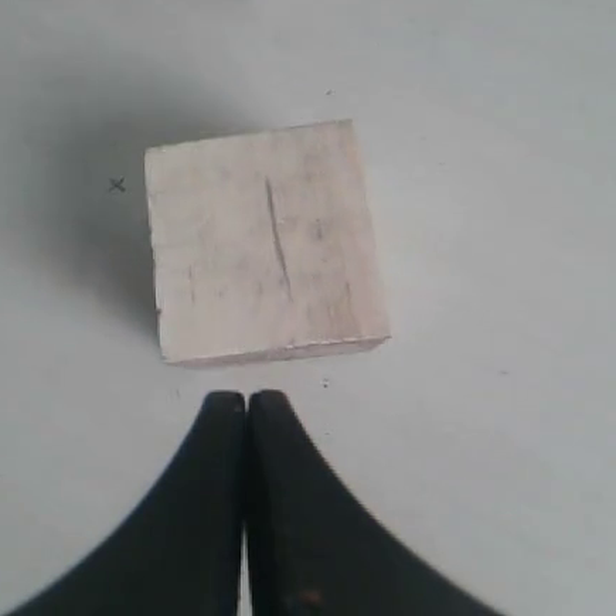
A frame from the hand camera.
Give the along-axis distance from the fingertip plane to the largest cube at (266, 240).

0.125 meters in the pointing direction.

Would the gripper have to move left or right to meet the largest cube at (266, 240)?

Right.

